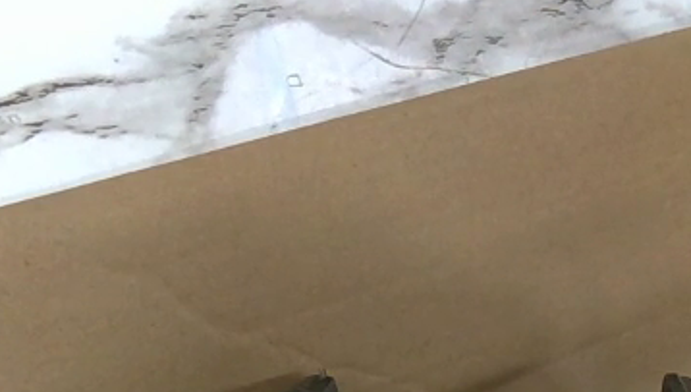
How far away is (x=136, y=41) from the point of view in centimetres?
15.1

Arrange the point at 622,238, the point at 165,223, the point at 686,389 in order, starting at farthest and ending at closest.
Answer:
the point at 622,238, the point at 165,223, the point at 686,389

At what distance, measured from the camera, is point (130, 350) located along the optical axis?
14.9cm

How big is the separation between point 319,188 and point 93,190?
0.120 feet

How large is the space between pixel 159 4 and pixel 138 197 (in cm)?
3.2

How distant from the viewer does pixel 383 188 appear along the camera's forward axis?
159mm

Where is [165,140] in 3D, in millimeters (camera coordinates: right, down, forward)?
(-29, -9, 151)

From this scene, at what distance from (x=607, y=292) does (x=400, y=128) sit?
0.183 feet

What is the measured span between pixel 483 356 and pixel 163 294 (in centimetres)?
6.0

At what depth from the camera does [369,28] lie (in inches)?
6.28

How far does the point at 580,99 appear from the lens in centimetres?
16.9

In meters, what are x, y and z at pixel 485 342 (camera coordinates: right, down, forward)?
(0.028, 0.029, 0.163)

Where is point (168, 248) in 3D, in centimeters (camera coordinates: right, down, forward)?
(-2.9, 0.9, 15.1)

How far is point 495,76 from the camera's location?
165 mm

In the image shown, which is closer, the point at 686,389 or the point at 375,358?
the point at 686,389

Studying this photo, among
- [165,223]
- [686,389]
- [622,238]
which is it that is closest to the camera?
[686,389]

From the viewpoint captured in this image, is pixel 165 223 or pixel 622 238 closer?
pixel 165 223

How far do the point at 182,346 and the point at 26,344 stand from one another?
2.3 cm

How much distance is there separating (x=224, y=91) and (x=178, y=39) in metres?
0.011

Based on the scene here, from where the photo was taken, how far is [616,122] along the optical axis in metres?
0.171

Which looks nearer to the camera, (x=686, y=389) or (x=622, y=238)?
(x=686, y=389)

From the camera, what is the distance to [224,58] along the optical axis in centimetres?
15.4

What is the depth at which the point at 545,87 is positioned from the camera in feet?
0.549
